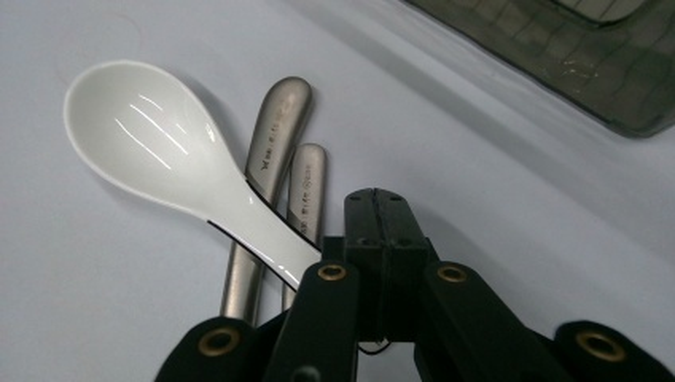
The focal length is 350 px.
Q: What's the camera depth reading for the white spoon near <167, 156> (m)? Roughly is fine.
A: 0.13 m
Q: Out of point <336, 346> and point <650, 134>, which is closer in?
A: point <336, 346>
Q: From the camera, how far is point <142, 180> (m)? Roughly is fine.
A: 0.13 m
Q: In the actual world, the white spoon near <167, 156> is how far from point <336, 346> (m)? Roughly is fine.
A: 0.11 m
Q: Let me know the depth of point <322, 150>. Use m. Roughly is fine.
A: 0.13 m
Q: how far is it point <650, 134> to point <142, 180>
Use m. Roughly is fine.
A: 0.18 m
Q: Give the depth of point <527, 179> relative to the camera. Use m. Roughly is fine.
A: 0.12 m
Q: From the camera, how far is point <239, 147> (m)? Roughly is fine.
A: 0.13 m
